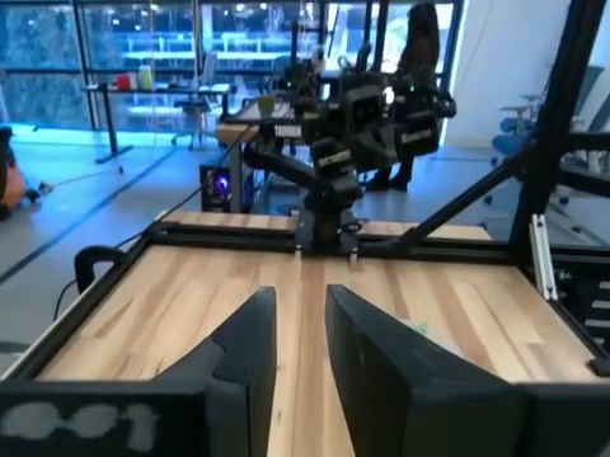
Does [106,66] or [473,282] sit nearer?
[473,282]

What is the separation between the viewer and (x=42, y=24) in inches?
156.46

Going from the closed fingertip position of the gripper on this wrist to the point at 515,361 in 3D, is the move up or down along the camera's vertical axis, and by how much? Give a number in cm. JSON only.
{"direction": "down", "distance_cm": 15.7}

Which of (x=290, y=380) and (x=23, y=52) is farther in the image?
(x=23, y=52)

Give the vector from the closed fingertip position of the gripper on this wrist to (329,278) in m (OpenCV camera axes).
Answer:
(0.043, 0.070, 0.637)

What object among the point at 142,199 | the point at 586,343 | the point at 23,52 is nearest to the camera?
the point at 586,343

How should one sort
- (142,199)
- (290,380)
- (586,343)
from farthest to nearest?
1. (142,199)
2. (586,343)
3. (290,380)

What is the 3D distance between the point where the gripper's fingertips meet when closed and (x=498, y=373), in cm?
52.8

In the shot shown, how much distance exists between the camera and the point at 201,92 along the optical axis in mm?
3970

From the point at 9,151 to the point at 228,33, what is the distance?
90.99 inches

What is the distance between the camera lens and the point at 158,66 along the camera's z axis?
4.17m

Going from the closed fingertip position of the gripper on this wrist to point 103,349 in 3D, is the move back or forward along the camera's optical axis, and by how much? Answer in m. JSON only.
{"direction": "forward", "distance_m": 0.426}

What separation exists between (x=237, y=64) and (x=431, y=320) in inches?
159.03

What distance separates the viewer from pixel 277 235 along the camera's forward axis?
872 millimetres

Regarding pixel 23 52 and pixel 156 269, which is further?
pixel 23 52

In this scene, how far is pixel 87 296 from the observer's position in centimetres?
62.5

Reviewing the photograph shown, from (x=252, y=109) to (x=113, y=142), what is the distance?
257.0 cm

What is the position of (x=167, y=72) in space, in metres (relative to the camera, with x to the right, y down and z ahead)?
(-1.440, -1.623, 4.178)

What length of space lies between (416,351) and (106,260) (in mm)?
752

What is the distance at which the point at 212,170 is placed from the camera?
8.768 feet

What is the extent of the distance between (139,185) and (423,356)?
390.8 cm

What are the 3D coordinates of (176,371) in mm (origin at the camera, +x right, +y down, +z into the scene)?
(-20, 22, 62)

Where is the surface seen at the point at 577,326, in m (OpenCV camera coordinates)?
(0.405, 0.147, 0.647)

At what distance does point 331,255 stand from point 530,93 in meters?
3.92

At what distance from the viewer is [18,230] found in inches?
105.61

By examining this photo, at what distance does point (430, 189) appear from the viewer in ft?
11.75

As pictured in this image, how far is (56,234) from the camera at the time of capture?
266.9 cm
